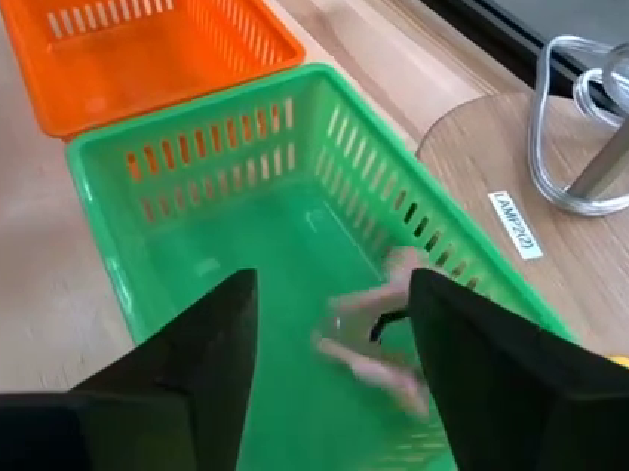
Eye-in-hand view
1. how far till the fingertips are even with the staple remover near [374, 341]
0.058 meters
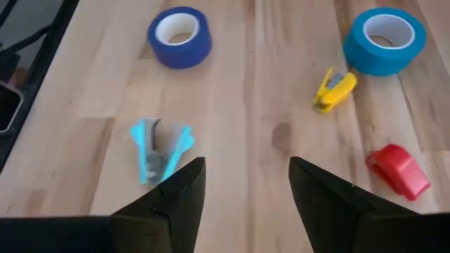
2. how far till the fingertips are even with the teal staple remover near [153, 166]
0.064 meters
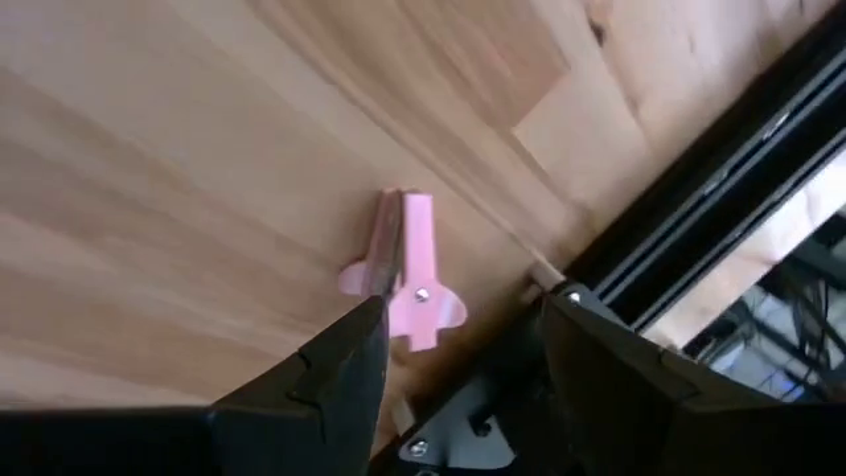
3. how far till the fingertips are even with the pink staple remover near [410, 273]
0.037 meters
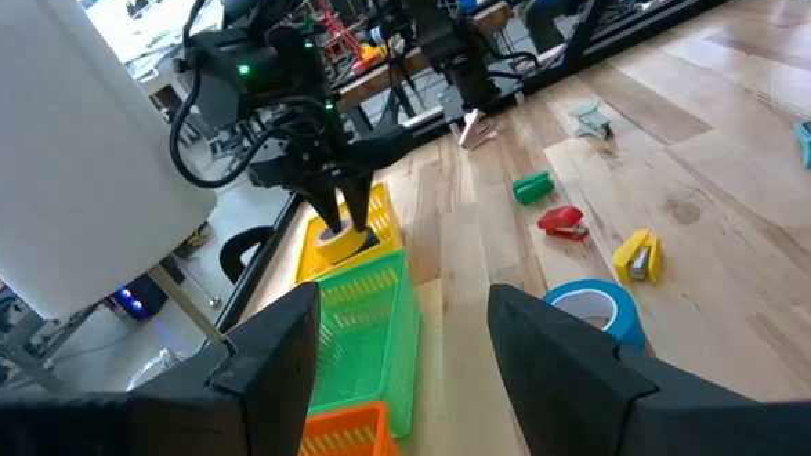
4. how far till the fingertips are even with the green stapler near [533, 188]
0.338 meters
